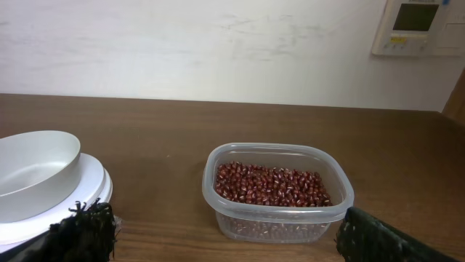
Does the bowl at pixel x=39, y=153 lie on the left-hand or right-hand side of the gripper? Left.
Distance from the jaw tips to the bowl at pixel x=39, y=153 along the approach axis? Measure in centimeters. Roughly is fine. 19 cm.
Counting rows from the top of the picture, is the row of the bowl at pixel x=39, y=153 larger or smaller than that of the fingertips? Smaller.
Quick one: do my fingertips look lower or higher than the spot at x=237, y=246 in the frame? Higher.
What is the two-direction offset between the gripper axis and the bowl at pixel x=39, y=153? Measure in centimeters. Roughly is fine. 25 cm to the left, 8 cm down.
